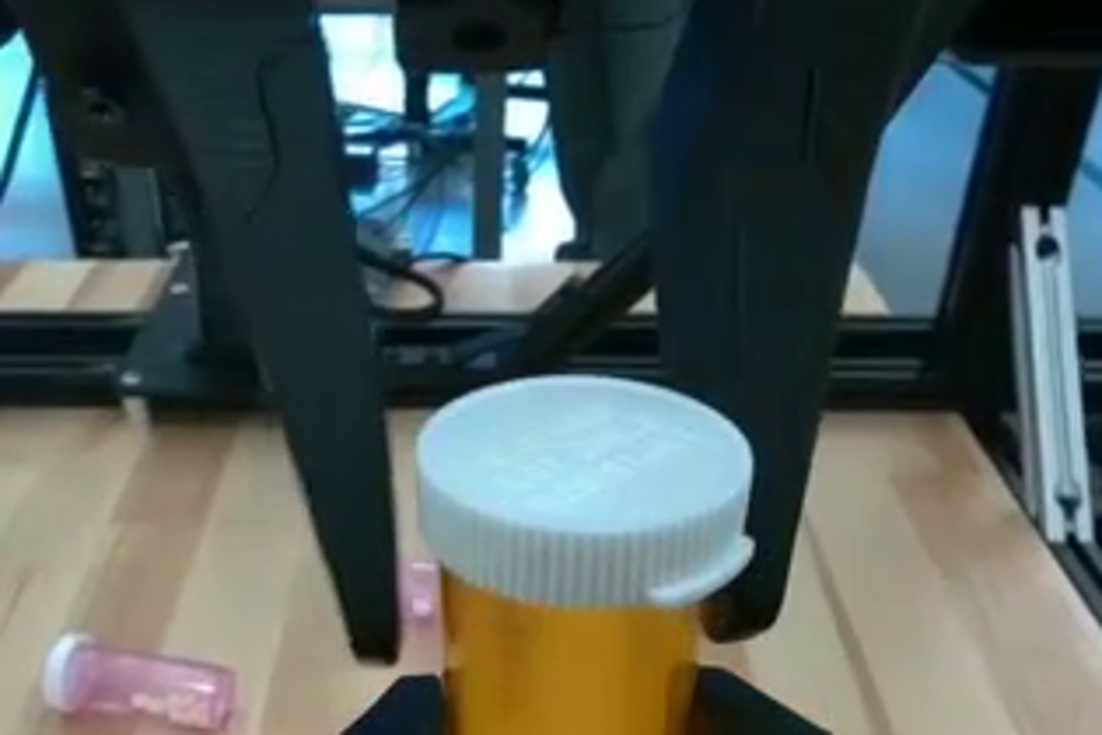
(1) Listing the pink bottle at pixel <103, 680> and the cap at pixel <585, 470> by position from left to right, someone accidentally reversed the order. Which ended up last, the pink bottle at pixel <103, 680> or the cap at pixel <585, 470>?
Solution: the pink bottle
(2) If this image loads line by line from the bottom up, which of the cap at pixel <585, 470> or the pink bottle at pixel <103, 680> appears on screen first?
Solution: the pink bottle
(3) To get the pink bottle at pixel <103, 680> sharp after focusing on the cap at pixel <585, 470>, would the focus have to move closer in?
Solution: no
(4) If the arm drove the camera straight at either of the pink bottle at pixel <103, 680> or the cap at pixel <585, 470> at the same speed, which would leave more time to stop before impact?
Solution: the pink bottle
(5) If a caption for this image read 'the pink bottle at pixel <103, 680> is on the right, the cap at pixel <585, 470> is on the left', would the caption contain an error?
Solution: yes
